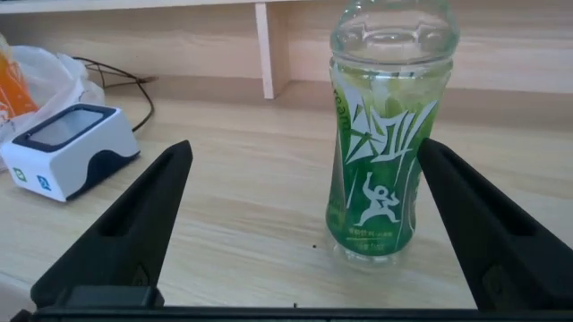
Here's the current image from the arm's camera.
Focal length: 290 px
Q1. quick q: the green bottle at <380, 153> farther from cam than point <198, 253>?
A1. no

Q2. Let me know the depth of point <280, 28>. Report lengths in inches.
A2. 20.5

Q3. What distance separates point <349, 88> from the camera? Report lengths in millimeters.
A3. 150

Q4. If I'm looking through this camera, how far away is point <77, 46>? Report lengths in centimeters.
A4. 77.0

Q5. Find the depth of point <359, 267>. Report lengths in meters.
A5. 0.237

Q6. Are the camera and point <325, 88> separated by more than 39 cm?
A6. yes

